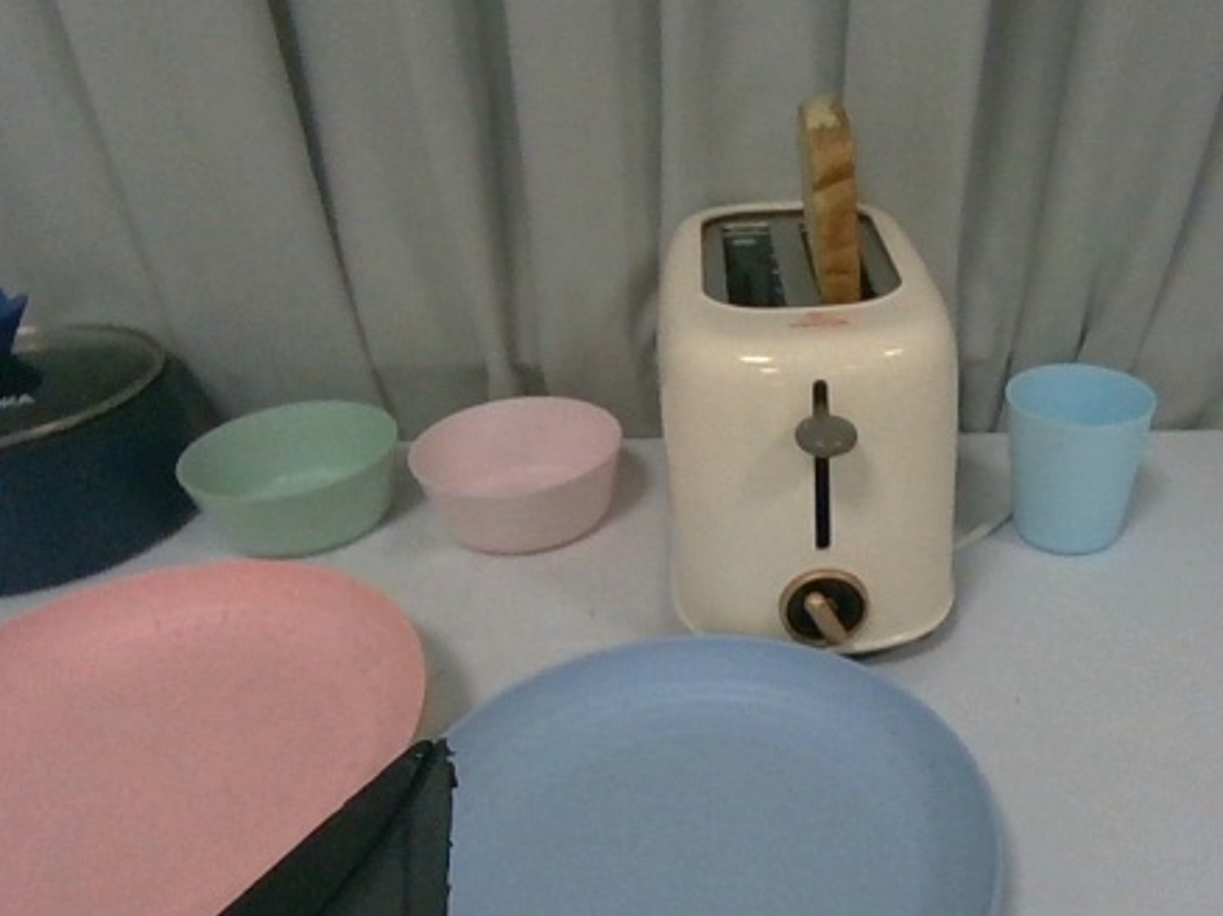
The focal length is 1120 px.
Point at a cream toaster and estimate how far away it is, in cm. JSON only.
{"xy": [808, 409], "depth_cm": 44.7}
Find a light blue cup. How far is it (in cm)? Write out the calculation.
Location: (1068, 470)
Opposite edges: (1080, 364), (1080, 554)
Size in the image = 554 − 364 = 190 px
True size ≈ 10.5 cm
Distance from the camera = focal length × true size / size in the image = 1120 × 10.5 / 190 = 61.9 cm
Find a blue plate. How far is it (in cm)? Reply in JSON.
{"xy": [727, 855], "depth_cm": 42.2}
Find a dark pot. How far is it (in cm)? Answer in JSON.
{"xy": [26, 464], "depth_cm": 56.2}
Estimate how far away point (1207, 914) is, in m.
0.400
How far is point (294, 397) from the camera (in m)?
0.692
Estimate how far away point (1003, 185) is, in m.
0.619
